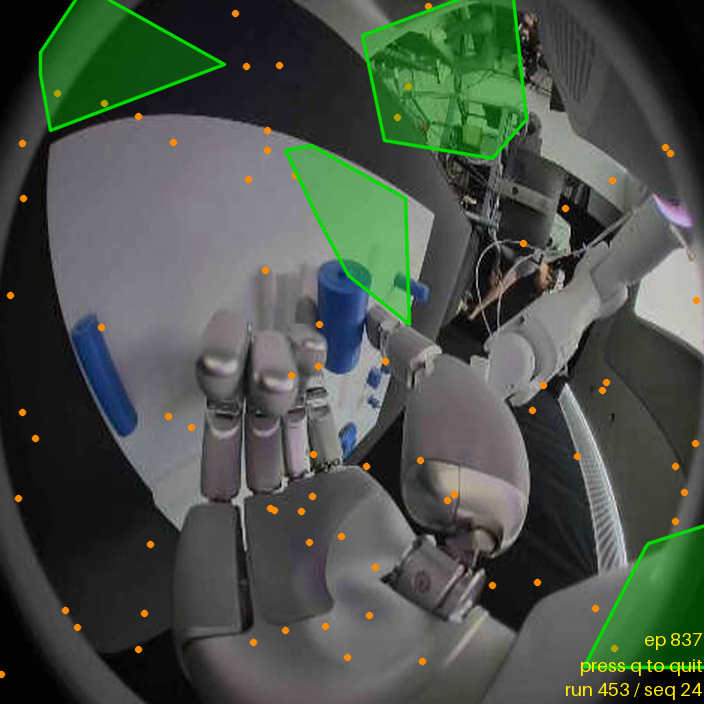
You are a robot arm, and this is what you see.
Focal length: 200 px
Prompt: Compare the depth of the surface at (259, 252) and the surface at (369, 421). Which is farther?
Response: the surface at (369, 421)

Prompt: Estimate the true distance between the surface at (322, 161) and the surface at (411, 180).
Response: 12.9 cm

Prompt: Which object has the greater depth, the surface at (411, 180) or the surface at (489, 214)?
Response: the surface at (489, 214)

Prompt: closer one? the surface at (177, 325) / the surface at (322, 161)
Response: the surface at (177, 325)

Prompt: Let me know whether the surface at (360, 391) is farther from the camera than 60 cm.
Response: no

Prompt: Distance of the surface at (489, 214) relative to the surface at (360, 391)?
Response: 122.4 cm

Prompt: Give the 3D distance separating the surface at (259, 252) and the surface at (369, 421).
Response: 35.3 cm

